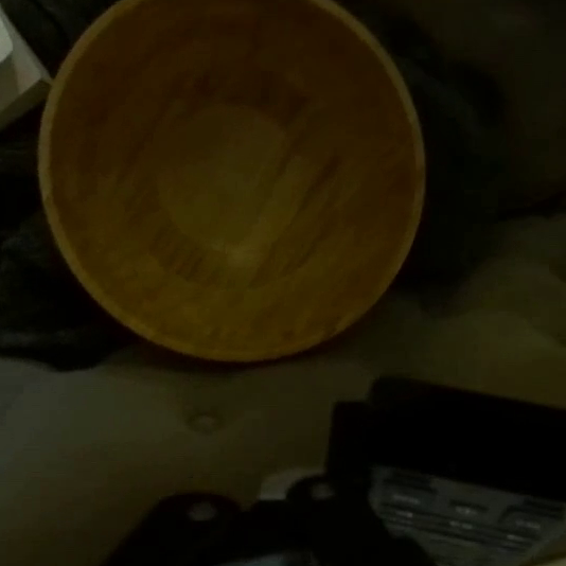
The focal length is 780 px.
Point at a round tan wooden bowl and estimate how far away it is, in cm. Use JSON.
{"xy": [231, 140], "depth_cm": 66.2}
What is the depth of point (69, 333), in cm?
60.0
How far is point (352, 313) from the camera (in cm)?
60.3
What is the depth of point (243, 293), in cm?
66.3
